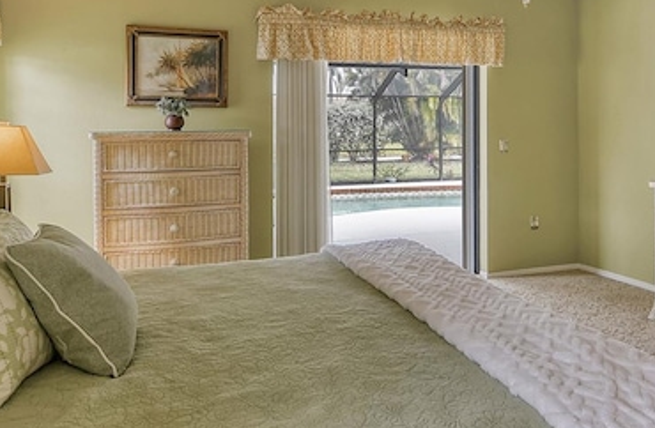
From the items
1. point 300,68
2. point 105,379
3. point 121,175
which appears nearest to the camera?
point 105,379

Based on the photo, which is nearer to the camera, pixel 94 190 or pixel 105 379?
pixel 105 379

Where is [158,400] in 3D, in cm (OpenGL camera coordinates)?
(-34, -38, -128)

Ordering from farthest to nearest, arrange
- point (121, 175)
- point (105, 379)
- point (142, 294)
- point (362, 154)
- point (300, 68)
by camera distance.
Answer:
point (362, 154)
point (300, 68)
point (121, 175)
point (142, 294)
point (105, 379)

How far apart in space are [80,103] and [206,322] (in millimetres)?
2776

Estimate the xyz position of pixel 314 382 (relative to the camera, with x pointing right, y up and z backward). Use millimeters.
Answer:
(-23, -366, -1309)

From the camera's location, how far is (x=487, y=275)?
15.9 ft

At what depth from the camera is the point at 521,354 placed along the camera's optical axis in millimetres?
1308

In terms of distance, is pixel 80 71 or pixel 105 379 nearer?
pixel 105 379

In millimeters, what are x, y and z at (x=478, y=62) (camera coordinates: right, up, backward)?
(1259, 1256, -4526)

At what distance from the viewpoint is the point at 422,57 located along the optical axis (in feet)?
14.5

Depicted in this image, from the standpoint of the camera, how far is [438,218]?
556 cm

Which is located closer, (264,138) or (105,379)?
(105,379)

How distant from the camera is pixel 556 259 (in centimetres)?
498

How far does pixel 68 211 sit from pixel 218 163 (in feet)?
3.64

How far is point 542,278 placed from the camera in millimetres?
4751

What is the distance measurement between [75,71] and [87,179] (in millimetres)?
727

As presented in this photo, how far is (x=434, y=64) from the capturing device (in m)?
4.52

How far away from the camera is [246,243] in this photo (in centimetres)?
385

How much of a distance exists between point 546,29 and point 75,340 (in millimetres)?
4550

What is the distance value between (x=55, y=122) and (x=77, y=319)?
2.93 m

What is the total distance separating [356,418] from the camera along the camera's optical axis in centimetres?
115

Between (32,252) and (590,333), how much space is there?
1.40 m
